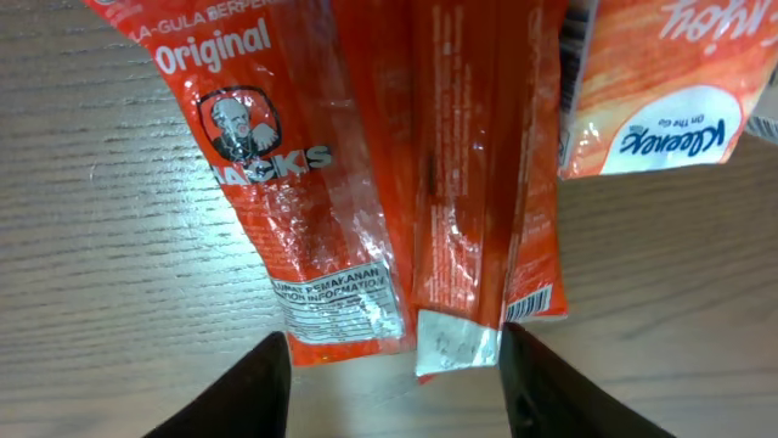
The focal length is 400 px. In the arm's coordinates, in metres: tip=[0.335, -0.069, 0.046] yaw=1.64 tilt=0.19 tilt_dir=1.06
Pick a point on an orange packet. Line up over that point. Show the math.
Orange packet: pixel (669, 60)
Where the gripper would land: (371, 288)
Gap right in the picture ≈ 0.074 m
Gap up in the picture ≈ 0.063 m
Picture right, in the arm's axes = (cos(yaw), sin(yaw)) = (cos(1.64), sin(1.64)) = (-0.069, 0.998)
Picture up, in the arm's axes = (-sin(yaw), cos(yaw)) = (-0.998, -0.069)
Move = gap right * picture right + gap up * picture up = 0.074 * (-0.069, 0.998) + 0.063 * (-0.998, -0.069) = (-0.068, 0.070) m
Target = tip + move = (0.335, -0.069) + (-0.068, 0.070) = (0.267, 0.001) m
Length of the move = sqrt((-0.068)^2 + 0.070^2) = 0.098 m
Already lined up (within 0.02 m)? 0.098 >= 0.02, so no
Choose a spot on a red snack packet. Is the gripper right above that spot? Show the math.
Red snack packet: pixel (247, 56)
Where the gripper would land: (371, 288)
Gap right in the picture ≈ -0.025 m
Gap up in the picture ≈ 0.066 m
Picture right, in the arm's axes = (cos(yaw), sin(yaw)) = (cos(1.64), sin(1.64)) = (-0.069, 0.998)
Picture up, in the arm's axes = (-sin(yaw), cos(yaw)) = (-0.998, -0.069)
Move = gap right * picture right + gap up * picture up = -0.025 * (-0.069, 0.998) + 0.066 * (-0.998, -0.069) = (-0.064, -0.030) m
Target = tip + move = (0.335, -0.069) + (-0.064, -0.030) = (0.271, -0.099) m
Length of the move = sqrt((-0.064)^2 + (-0.030)^2) = 0.071 m
Lined up (within 0.02 m)? 0.071 >= 0.02, so no
